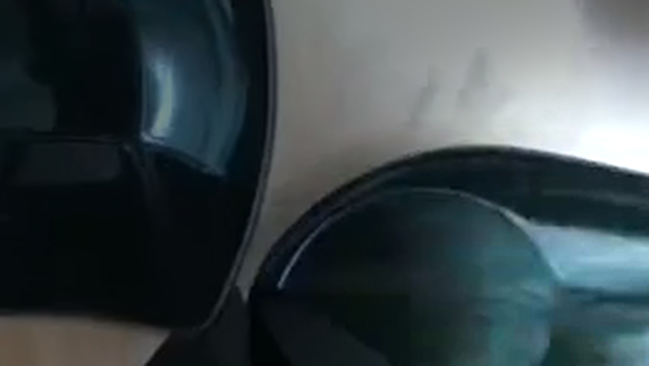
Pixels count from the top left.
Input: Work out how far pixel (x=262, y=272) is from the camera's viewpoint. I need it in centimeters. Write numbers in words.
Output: Twelve centimetres
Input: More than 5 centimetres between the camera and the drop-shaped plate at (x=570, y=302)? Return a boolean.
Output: True
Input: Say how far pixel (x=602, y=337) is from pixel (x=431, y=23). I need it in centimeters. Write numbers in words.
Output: Five centimetres
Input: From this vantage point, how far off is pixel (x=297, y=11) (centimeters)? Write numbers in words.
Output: Twelve centimetres
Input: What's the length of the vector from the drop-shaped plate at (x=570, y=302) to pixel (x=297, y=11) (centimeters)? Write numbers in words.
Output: Six centimetres
